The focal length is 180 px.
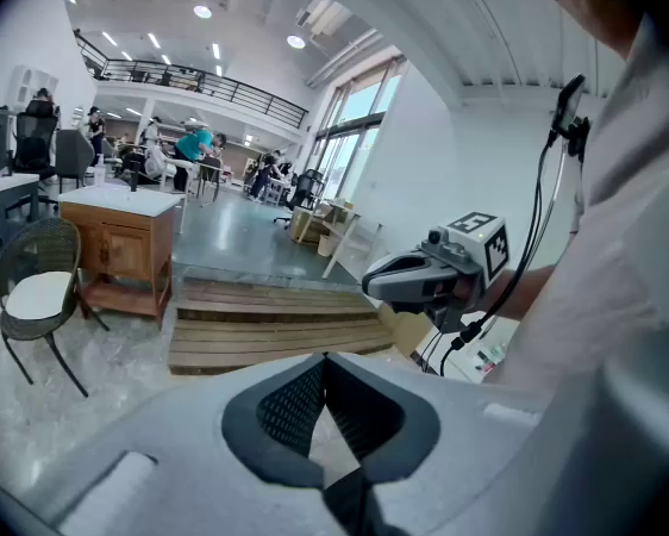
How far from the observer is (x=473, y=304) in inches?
7.01

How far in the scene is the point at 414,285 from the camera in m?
0.167

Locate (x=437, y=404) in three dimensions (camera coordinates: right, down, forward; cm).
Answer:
(4.5, 5.9, 6.2)

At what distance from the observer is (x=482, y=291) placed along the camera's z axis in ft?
0.578

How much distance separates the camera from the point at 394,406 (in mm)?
64

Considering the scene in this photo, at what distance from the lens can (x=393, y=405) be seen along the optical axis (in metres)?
0.065

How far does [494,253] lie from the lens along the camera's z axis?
0.164 m

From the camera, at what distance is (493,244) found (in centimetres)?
16.3

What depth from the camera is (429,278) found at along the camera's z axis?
16.4 cm

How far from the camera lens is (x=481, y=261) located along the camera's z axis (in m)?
0.165
